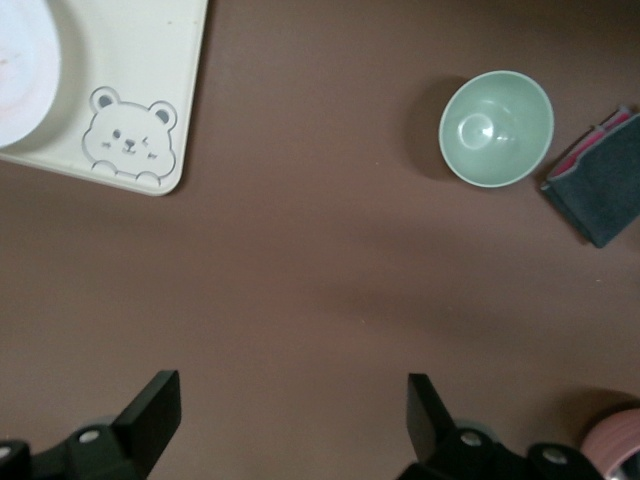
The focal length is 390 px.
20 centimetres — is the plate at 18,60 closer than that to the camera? no
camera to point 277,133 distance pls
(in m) roughly 0.467 metres
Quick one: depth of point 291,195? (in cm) roughly 48.5 centimetres
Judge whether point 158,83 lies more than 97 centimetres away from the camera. no
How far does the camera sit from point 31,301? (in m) roughly 0.530 metres
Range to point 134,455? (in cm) roughly 11.4 centimetres
